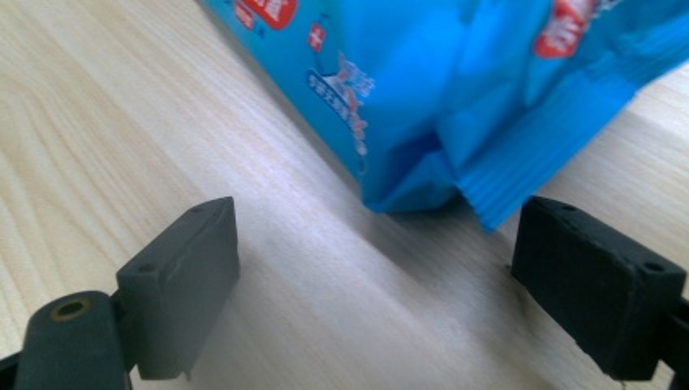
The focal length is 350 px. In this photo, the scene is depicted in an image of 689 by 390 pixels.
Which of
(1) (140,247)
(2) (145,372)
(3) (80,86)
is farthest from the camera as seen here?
(3) (80,86)

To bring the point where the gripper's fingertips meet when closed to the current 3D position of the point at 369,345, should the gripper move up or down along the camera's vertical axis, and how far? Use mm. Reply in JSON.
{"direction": "down", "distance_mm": 33}

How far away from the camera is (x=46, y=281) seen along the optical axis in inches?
3.98

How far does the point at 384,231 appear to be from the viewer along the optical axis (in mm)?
107

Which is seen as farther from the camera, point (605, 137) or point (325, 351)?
point (605, 137)

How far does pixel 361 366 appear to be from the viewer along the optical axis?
90 mm

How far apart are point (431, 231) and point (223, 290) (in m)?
0.061

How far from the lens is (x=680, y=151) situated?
0.390ft

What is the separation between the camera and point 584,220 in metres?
0.073

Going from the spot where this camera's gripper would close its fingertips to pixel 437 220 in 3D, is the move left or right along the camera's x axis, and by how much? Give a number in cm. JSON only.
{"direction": "right", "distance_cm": 2.0}

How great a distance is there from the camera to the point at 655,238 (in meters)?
0.105

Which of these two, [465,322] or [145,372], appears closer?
[145,372]

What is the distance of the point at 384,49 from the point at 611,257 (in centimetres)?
5.8

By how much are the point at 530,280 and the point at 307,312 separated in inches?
2.25

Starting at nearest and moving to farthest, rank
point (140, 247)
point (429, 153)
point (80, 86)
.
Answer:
point (429, 153) < point (140, 247) < point (80, 86)

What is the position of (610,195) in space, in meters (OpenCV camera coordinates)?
(0.085, 0.000, 0.112)

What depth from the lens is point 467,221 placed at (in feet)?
0.354

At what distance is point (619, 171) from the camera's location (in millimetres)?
116

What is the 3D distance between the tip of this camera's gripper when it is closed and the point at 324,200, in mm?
16

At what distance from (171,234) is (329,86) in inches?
2.31

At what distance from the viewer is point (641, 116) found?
4.97 inches

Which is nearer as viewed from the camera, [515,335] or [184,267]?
[184,267]

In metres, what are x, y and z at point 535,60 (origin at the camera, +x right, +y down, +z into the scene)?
(0.039, -0.027, 0.071)

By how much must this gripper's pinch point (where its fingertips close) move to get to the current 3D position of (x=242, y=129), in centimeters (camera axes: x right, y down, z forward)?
(-4.5, -3.0, 1.4)

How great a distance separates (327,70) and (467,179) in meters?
0.052

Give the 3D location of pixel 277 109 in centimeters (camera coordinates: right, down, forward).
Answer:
(-2.5, -3.1, 13.1)

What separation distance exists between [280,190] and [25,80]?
11.9cm
